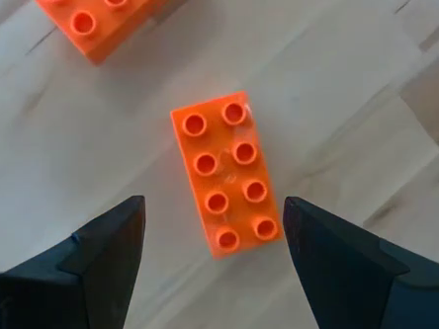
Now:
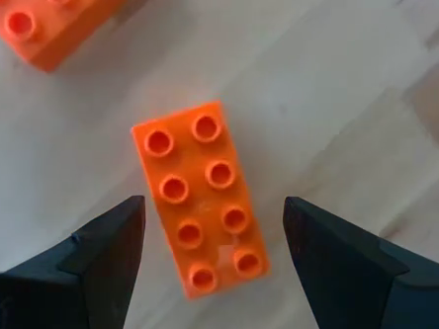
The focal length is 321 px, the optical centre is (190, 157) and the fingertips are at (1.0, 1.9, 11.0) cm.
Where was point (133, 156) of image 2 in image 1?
[170, 137]
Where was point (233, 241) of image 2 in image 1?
[253, 209]
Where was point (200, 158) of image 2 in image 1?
[228, 139]
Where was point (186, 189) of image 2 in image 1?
[215, 164]
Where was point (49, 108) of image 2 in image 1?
[97, 95]
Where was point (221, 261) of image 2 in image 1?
[243, 225]
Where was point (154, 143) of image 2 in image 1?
[190, 125]
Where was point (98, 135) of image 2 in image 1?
[137, 119]
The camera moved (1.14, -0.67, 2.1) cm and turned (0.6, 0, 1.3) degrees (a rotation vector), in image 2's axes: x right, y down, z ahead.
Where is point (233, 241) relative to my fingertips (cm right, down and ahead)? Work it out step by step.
Match in image 1: (253, 209)
Lens distortion: small
With the camera's turn undone = (253, 209) rotated by (-0.6, 0, -1.3) degrees = (254, 211)
Parallax in y = 211 − 241 = -30 px
Pixels from centre = 211 − 157 = 54 px
Depth = (focal length × move down − pixels from centre × move ahead) / parallax = (321 × (-0.67) − 54 × 2.1) / (-30) = (-215.07 − 113.4) / (-30) = -328.47 / (-30) = 10.9 cm
Right of the camera = (x − centre x) × depth / focal length = (233 − 190) × 10.9 / 321 = 1.5 cm
Down from the camera = (y − centre y) × depth / focal length = (241 − 157) × 10.9 / 321 = 2.9 cm
Offset = (right, down, depth) − fingertips = (1.5, 2.9, 10.9) − (1.0, 1.9, 11.0) = (0.5, 1.0, -0.1) cm
Between the fingers? yes
